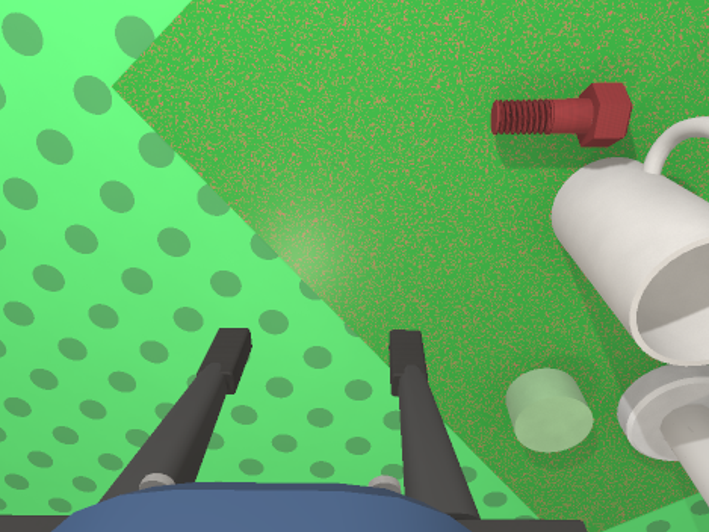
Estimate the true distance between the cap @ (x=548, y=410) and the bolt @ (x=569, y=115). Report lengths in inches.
8.4 inches
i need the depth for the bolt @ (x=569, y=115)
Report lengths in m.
0.253 metres from the camera.
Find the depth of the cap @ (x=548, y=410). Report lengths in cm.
Roughly 34.8 centimetres from the viewpoint.
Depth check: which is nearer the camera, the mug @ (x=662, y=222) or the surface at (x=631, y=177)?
That would be the mug @ (x=662, y=222).
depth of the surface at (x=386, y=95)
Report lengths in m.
0.278 metres from the camera.
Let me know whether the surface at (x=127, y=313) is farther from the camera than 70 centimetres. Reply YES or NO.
NO
